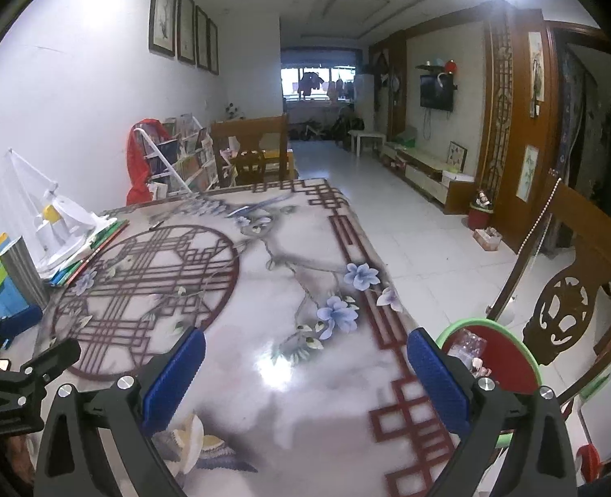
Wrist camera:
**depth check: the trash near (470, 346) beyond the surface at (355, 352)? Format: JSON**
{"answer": true}

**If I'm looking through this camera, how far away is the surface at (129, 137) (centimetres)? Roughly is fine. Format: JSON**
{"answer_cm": 92}

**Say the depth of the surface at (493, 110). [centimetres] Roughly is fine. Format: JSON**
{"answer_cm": 158}

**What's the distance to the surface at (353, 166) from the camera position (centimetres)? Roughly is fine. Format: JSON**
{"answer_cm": 371}

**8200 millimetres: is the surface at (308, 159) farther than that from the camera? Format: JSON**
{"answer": false}

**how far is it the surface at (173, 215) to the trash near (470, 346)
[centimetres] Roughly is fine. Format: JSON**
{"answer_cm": 75}

